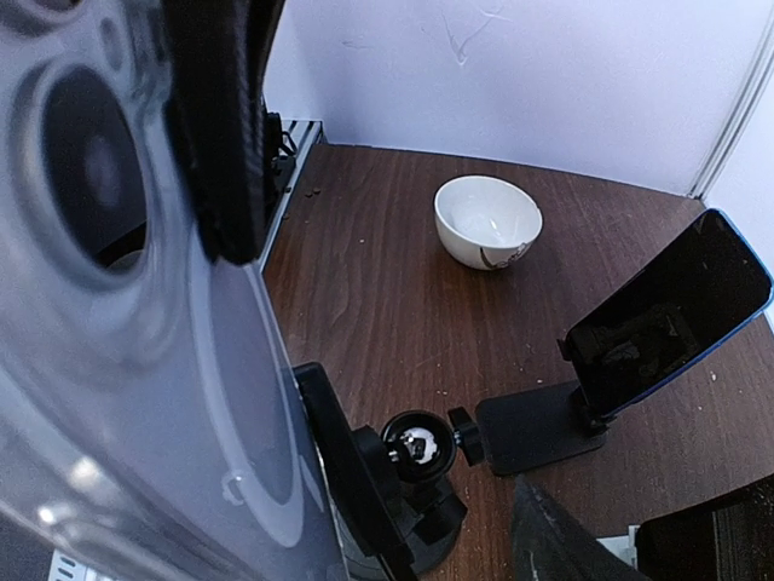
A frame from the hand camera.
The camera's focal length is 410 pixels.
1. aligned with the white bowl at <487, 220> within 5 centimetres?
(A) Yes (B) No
B
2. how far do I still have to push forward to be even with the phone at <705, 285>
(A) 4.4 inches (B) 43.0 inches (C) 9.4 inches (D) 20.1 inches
A
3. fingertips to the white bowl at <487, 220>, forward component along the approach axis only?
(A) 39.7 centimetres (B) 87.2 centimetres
A
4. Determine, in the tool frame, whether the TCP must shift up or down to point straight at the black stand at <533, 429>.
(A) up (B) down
B
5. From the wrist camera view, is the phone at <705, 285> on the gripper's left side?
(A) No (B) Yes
A
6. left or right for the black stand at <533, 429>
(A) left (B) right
B
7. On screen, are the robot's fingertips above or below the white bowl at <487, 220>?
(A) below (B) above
A
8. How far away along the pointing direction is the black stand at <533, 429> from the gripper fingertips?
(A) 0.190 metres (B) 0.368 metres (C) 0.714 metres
A
